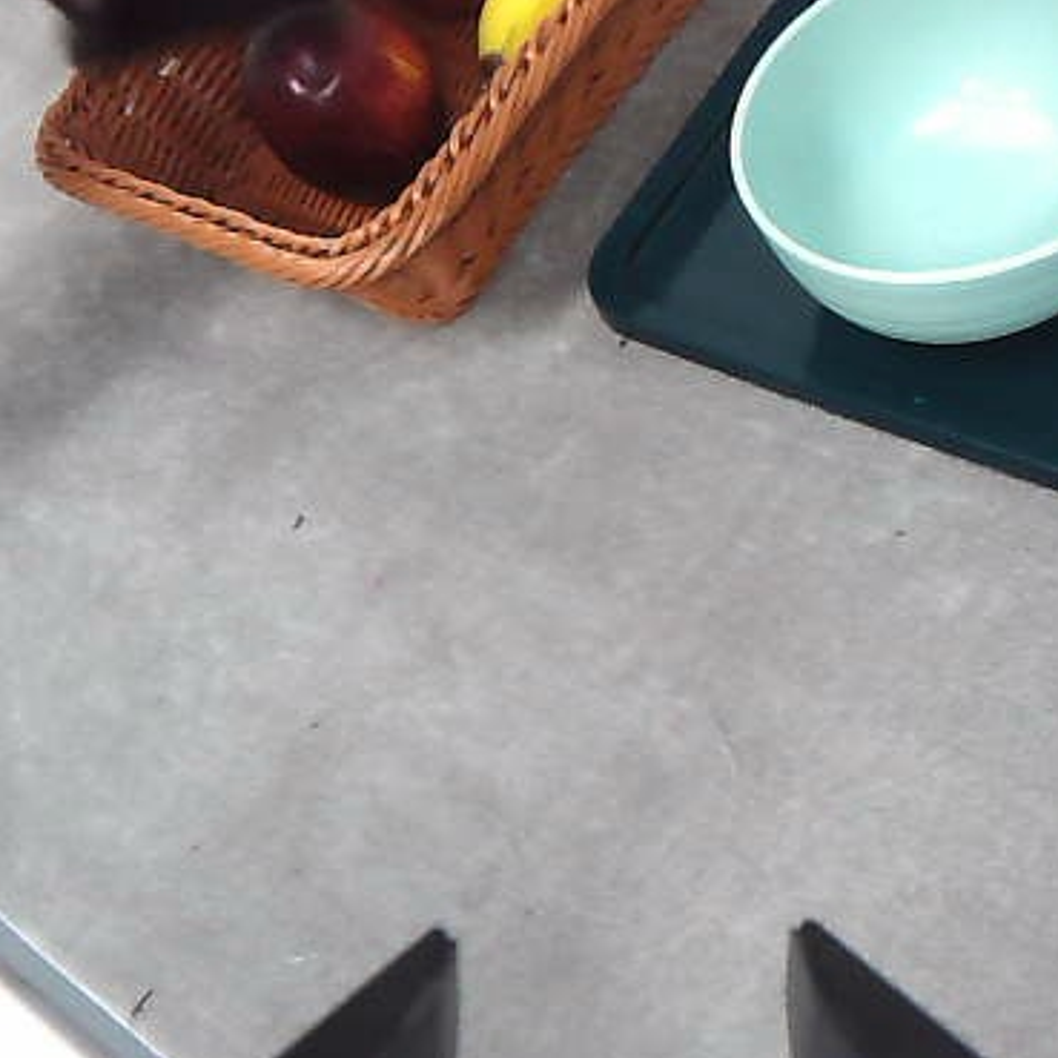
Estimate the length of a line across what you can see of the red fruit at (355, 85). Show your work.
Physical size: about 5.9 cm
Opposite edges: (282, 159), (408, 33)
Size in the image = sqrt((408 - 282)^2 + (159 - 33)^2) = 178 px
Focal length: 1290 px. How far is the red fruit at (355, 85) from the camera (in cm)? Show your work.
Depth = focal length * physical size / size in the image = 1290 * 5.9 / 178 = 42.8 cm
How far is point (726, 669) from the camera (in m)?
0.35
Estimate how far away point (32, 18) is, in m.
0.62
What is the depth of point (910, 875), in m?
0.31
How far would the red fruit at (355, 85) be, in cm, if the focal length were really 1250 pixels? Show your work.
Depth = focal length * physical size / size in the image = 1250 * 5.9 / 178 = 41.4 cm
